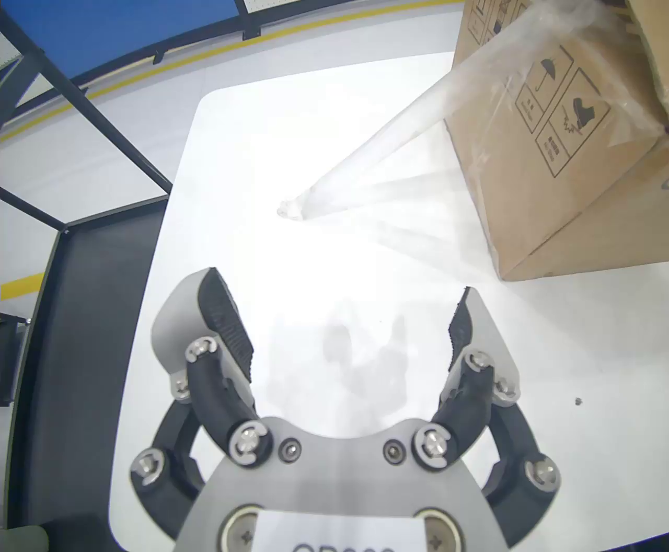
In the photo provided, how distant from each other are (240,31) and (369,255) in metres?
2.38

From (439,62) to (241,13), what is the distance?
2.08 m

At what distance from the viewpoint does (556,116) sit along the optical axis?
5.30 inches

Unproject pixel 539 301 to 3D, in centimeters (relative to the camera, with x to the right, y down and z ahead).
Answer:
(18.1, 2.3, 21.9)

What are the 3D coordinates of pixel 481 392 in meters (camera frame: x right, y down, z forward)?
(0.044, 0.036, 0.076)

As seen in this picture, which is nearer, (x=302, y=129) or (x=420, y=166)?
(x=420, y=166)

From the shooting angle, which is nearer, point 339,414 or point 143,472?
point 143,472

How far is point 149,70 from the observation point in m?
1.70

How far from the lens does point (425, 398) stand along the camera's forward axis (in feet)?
0.67

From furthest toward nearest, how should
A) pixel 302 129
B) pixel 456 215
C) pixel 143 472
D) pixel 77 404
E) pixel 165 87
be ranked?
pixel 165 87, pixel 77 404, pixel 302 129, pixel 456 215, pixel 143 472

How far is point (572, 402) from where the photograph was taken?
0.19 metres

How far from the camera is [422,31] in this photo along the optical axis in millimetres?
1369

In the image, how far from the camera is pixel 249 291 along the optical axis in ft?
0.87

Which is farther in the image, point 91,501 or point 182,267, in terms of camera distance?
point 91,501

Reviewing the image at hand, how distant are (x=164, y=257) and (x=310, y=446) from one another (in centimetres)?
31.8

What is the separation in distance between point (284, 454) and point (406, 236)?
23.6cm

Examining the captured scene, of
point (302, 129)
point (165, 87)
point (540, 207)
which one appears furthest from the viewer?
point (165, 87)

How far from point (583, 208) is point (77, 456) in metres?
0.74

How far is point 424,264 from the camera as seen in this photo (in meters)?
0.25

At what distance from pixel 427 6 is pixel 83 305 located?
2315 millimetres

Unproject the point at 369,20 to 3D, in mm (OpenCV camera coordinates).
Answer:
(191, -1637, 1491)

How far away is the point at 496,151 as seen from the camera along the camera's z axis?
0.21 meters

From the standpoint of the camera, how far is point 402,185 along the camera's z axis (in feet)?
0.94
